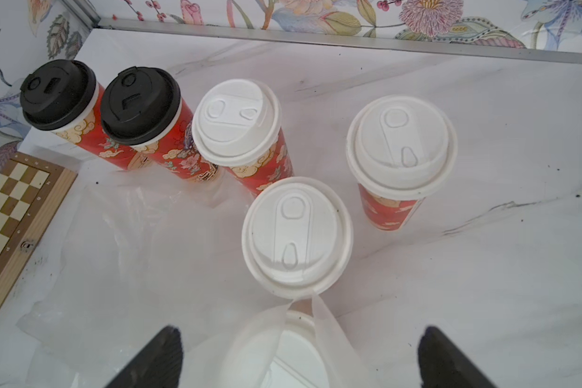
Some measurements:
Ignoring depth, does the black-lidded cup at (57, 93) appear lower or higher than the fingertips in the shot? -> Higher
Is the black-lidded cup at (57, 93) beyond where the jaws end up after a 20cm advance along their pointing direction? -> Yes
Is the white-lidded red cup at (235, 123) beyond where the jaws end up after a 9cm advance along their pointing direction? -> Yes
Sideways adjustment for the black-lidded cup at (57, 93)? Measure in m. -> Left by 0.270m
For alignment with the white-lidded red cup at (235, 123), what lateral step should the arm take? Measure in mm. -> Left by 60mm
